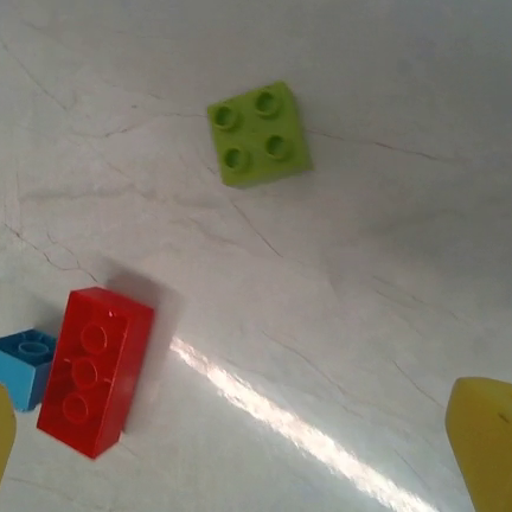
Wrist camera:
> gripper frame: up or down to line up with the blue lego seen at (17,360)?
down
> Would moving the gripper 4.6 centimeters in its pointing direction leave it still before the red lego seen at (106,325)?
yes
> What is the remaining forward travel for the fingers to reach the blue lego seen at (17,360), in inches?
3.2 inches
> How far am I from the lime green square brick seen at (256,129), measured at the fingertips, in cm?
10.6 centimeters
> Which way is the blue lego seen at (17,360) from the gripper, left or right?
left
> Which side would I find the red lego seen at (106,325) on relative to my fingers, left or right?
left
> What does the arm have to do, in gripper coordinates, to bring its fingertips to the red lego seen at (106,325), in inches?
1.9 inches to the left / 1.8 inches down / 3.3 inches forward
